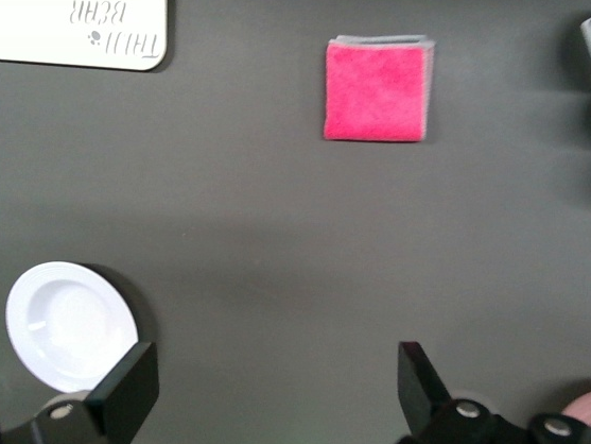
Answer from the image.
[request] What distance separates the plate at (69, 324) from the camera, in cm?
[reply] 65.0 cm
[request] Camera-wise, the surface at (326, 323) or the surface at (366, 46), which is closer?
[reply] the surface at (366, 46)
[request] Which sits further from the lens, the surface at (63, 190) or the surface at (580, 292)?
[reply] the surface at (63, 190)
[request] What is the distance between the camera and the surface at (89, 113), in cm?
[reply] 57.1 cm
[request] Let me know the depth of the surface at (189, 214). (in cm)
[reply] 57.8 cm
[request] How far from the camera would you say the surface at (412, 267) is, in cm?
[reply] 53.8 cm
